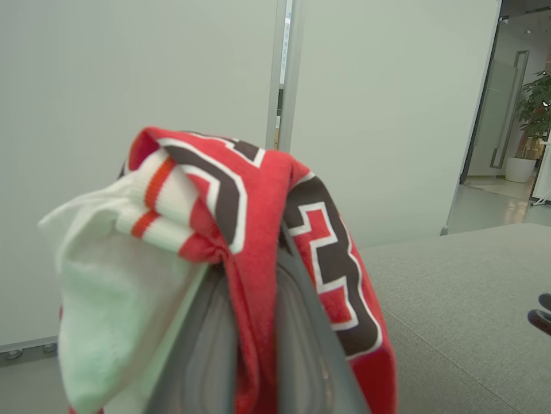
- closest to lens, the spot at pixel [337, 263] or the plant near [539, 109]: spot at pixel [337, 263]
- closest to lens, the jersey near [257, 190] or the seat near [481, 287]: jersey
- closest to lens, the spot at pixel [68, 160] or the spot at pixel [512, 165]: spot at pixel [68, 160]
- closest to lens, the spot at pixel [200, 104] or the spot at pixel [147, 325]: spot at pixel [147, 325]
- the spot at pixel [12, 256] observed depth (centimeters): 56.4
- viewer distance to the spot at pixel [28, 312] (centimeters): 61.3
